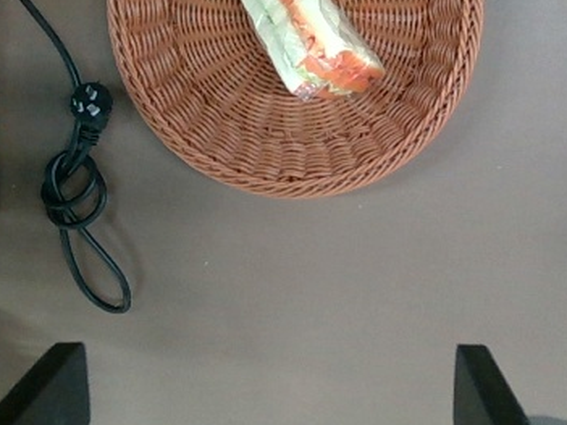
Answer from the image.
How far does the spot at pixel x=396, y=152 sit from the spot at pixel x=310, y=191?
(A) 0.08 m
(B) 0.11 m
A
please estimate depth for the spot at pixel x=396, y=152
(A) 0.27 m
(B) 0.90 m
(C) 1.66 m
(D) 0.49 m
D
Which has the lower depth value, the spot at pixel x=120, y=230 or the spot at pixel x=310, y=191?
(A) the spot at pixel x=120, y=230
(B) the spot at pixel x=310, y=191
B
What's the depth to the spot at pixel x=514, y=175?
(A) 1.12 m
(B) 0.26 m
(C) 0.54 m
C
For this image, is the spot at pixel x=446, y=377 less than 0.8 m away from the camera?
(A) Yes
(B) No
A
